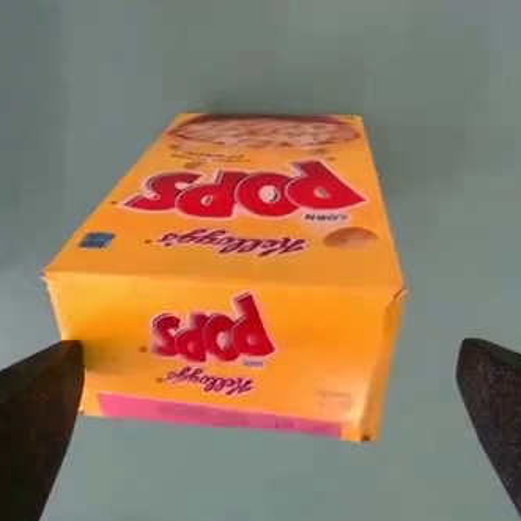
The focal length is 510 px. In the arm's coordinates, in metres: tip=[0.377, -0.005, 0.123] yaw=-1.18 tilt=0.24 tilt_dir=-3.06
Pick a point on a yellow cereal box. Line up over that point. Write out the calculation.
Yellow cereal box: at (225, 274)
Going straight down, the gripper lands at: (284, 368)
Gap right in the image ≈ -0.012 m
Gap up in the image ≈ 0.022 m
Image right, in the arm's axes = (cos(yaw), sin(yaw)) = (cos(-1.18), sin(-1.18)) = (0.381, -0.925)
Image up, in the arm's axes = (-sin(yaw), cos(yaw)) = (0.925, 0.381)
Move = gap right × image right + gap up × image up = -0.012 × (0.381, -0.925) + 0.022 × (0.925, 0.381) = (0.016, 0.019) m
New position = tip + move = (0.377, -0.005) + (0.016, 0.019) = (0.393, 0.014) m
Distance to move = √(0.016² + 0.019²) = 0.025 m
Lined up already (within 0.02 m)? 0.025 ≥ 0.02, so no
